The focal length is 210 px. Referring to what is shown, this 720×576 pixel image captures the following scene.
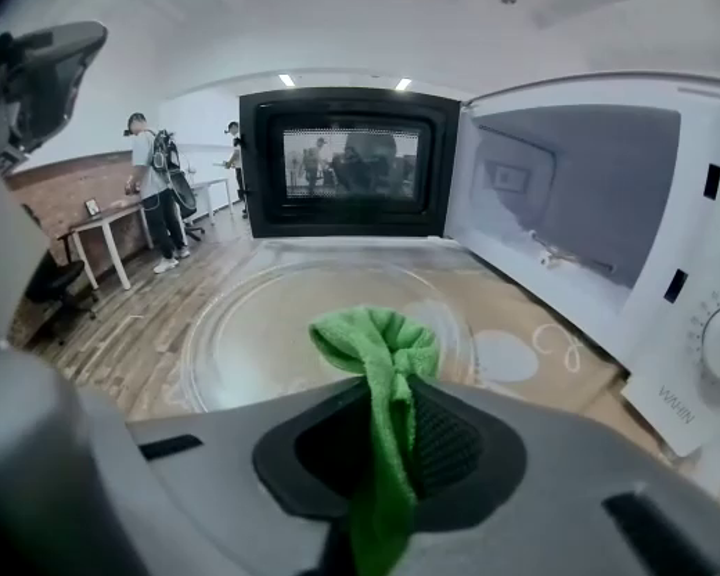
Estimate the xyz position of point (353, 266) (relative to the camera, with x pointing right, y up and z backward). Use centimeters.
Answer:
(-0.9, 2.9, -28.4)

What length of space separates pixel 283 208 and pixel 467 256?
0.323 meters

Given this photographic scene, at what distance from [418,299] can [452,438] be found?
16.1 cm

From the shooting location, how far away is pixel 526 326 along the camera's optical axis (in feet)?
0.567

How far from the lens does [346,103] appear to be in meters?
0.243

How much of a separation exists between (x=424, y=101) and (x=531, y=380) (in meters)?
0.378

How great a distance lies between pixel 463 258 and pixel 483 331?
0.562 feet

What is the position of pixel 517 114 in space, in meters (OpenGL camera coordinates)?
(0.193, 0.223, -0.166)

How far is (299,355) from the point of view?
16.7cm

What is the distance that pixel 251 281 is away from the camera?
25.4cm

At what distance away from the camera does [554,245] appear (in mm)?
278

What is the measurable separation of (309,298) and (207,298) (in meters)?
1.729

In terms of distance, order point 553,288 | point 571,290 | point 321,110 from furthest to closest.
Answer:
point 321,110
point 553,288
point 571,290

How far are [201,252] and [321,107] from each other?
9.066 ft

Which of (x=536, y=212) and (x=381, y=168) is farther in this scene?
(x=536, y=212)

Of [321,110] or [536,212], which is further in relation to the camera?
[536,212]

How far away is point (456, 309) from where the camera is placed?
0.203 meters

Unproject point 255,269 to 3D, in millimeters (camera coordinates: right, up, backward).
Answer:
(-146, 24, -280)

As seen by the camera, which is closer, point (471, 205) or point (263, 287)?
point (263, 287)

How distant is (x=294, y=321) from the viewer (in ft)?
0.645

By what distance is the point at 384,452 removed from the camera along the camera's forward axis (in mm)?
90

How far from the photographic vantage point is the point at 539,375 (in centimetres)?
12.7

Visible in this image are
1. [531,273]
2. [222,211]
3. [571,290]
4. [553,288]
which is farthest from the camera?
[222,211]
